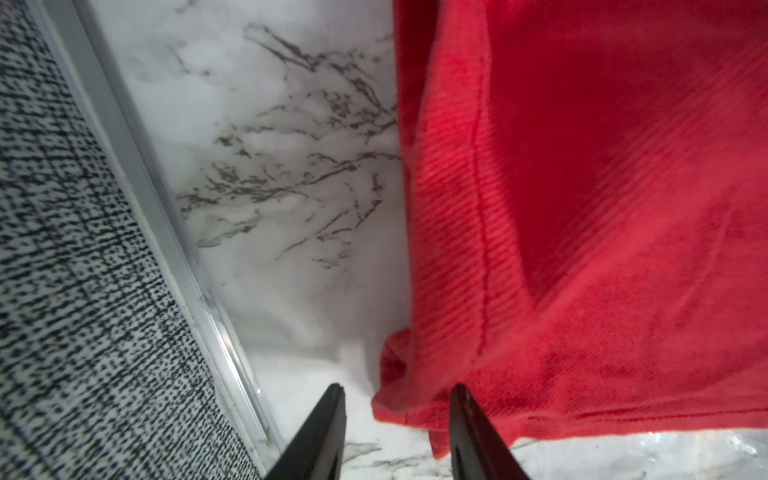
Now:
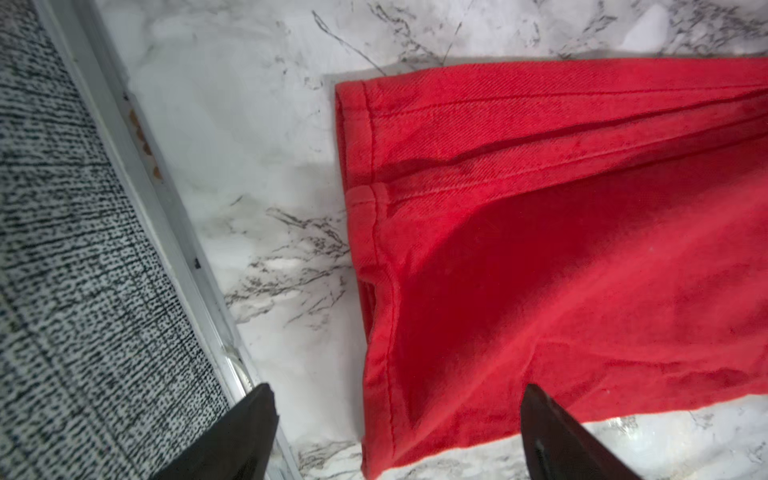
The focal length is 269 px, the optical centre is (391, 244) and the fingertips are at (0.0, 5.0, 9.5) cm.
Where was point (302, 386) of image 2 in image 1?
[305, 359]
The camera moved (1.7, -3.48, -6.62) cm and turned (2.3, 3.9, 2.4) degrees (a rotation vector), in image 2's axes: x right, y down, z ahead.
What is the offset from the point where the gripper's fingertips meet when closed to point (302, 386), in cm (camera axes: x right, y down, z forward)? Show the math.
In image 1: (305, 359)
Lens distortion: small
With the camera's turn undone = (305, 359) rotated by (-2.3, -3.9, -2.4) degrees = (288, 379)
Shift in x = 288 - 302 = -14 px
Pixels from centre = 288 - 391 = -103 px
Depth = (focal length * move right - pixels from centre * move ahead) / shift = (269 * 1.7 - (-103) * (-6.62)) / (-14) = (457.3 - 681.86) / (-14) = -224.56 / (-14) = 16.0 cm
Right of the camera: about -5.4 cm
Down from the camera: about 8.0 cm
Offset = (right, down, depth) - fingertips = (-5.4, 8.0, 16.0) - (0.0, 5.0, 9.5) = (-5.4, 3.0, 6.5) cm
If I closed now, would that point be between the fingertips? no
